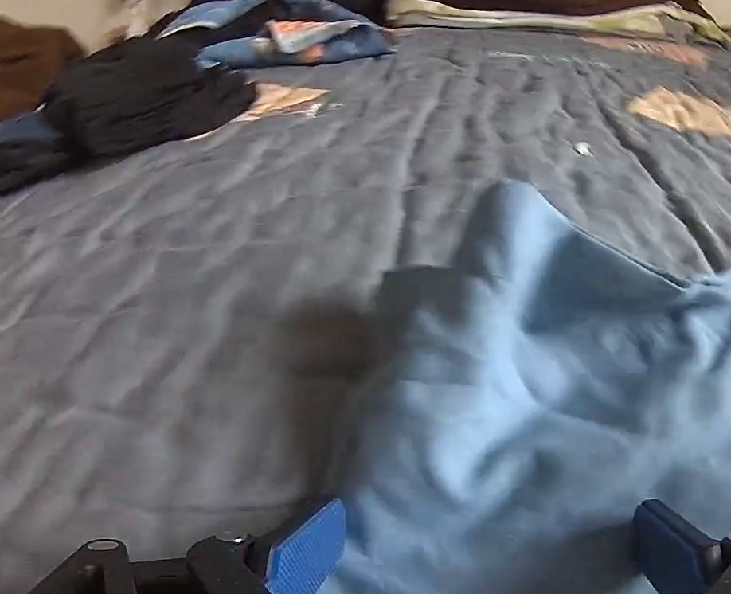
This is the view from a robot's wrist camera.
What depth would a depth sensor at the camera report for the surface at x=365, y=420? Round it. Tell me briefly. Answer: Approximately 16 cm.
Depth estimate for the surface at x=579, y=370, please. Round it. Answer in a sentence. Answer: The depth is 17 cm.
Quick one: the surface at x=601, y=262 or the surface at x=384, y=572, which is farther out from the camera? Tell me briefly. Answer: The surface at x=601, y=262, I'd say.
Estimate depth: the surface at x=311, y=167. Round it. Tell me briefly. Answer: 39 cm from the camera.
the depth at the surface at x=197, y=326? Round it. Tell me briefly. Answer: Somewhere near 24 cm.
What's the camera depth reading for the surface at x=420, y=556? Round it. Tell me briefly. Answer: Close to 13 cm.
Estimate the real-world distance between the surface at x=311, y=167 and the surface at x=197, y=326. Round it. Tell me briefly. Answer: 18 cm or so.
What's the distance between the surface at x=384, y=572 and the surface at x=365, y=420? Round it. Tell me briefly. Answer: 5 cm
